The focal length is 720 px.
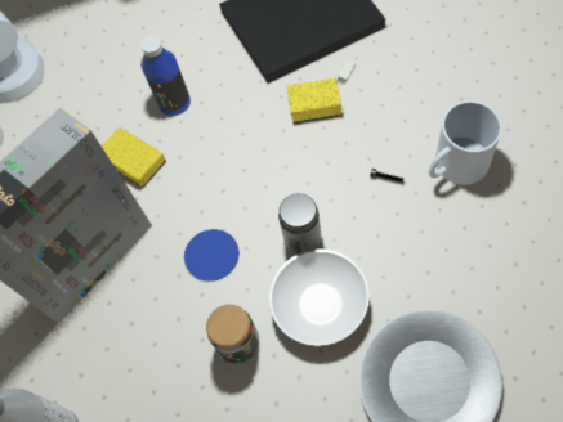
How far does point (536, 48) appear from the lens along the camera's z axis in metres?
1.254

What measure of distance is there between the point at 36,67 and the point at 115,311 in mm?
462

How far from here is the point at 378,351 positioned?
3.430 ft

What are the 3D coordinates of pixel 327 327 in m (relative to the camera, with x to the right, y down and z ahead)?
(0.070, 0.173, 1.077)

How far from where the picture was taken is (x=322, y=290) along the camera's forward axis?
1.102 m

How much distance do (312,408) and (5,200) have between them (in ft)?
1.606

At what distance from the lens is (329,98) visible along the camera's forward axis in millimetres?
1203

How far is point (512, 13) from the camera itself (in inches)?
50.81

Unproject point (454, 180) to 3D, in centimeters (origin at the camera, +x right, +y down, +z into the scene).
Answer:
(28.1, -4.9, 115.1)

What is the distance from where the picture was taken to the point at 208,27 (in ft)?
4.379

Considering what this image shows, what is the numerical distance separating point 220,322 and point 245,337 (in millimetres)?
40

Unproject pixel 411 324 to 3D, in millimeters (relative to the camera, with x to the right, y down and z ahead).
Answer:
(193, 169, 1057)

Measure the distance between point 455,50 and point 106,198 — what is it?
25.91 inches

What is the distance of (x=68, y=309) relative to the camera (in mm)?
1125

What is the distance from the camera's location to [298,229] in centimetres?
104.6

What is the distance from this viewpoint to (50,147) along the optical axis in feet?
2.972
